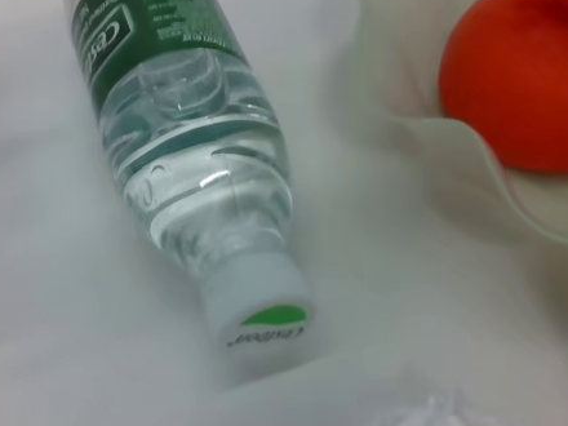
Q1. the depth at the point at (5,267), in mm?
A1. 278

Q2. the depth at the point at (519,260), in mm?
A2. 281

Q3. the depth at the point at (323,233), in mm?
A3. 289

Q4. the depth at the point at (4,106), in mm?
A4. 332

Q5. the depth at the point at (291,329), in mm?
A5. 230

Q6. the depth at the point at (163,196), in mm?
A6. 241

